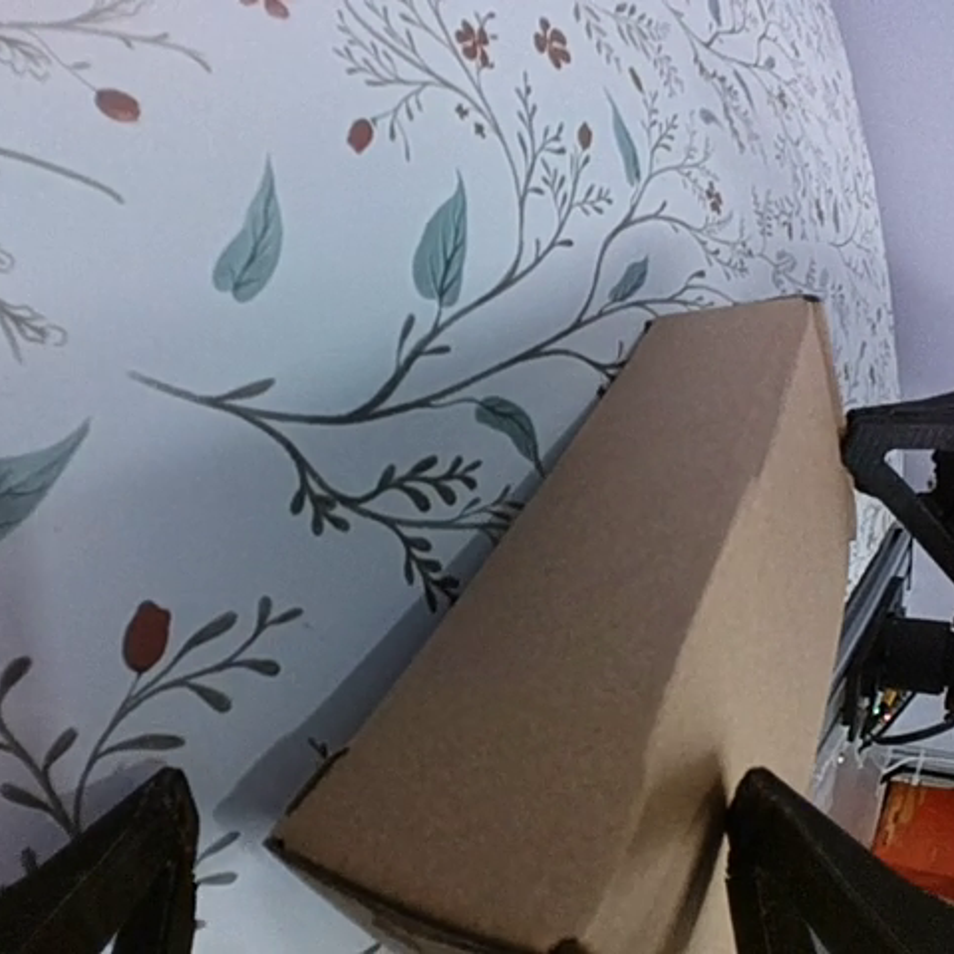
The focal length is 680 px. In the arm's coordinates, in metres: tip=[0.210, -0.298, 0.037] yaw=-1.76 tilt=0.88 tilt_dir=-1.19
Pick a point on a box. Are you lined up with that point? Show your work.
Box: at (527, 799)
Where the gripper would land if lowered straight down: (463, 817)
Gap right in the picture ≈ -0.003 m
Gap up in the picture ≈ 0.009 m
Picture right, in the arm's axes = (cos(yaw), sin(yaw)) = (cos(-1.76), sin(-1.76)) = (-0.188, -0.982)
Picture up, in the arm's axes = (-sin(yaw), cos(yaw)) = (0.982, -0.188)
Move = gap right × picture right + gap up × picture up = -0.003 × (-0.188, -0.982) + 0.009 × (0.982, -0.188) = (0.009, 0.001) m
Goal = tip + move = (0.210, -0.298) + (0.009, 0.001) = (0.219, -0.297) m
Length of the move = √(0.009² + 0.001²) = 0.009 m
Lined up (within 0.02 m)? 0.009 < 0.02, so yes
